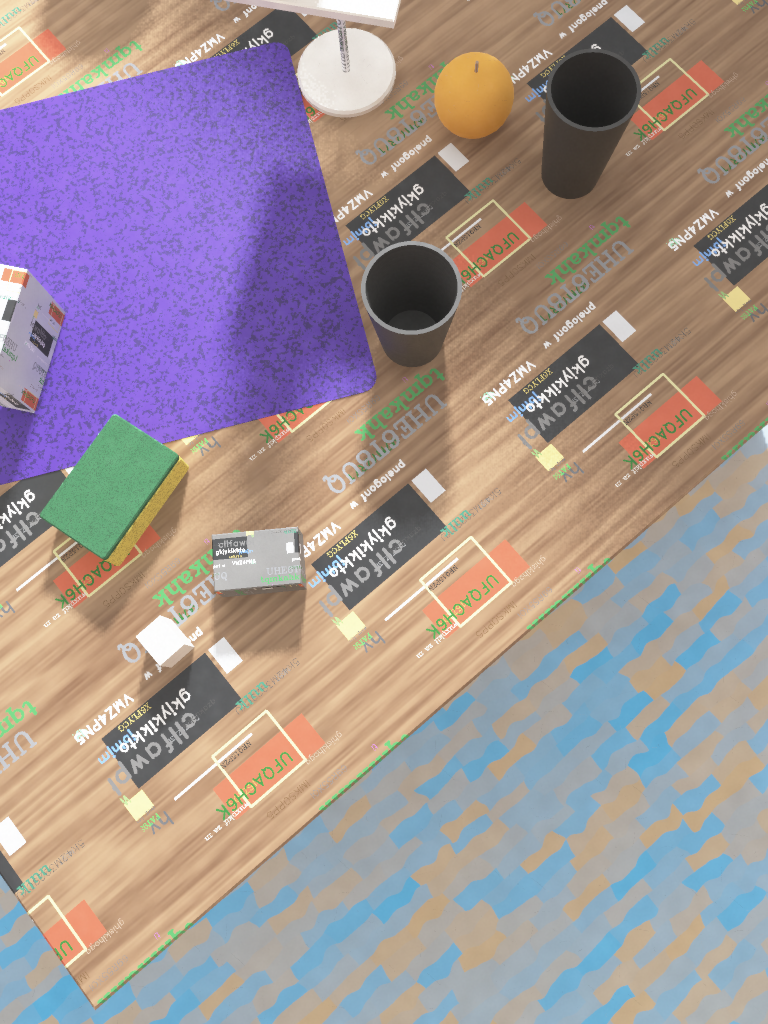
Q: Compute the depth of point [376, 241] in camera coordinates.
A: About 73.3 centimeters from the camera.
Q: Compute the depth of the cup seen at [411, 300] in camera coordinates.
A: About 70.2 centimeters from the camera.
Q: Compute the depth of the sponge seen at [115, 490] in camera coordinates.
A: About 65.9 centimeters from the camera.
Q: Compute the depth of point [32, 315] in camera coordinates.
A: About 67.6 centimeters from the camera.
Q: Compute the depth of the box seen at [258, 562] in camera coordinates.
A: About 64.8 centimeters from the camera.
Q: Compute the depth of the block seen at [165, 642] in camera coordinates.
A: About 64.0 centimeters from the camera.
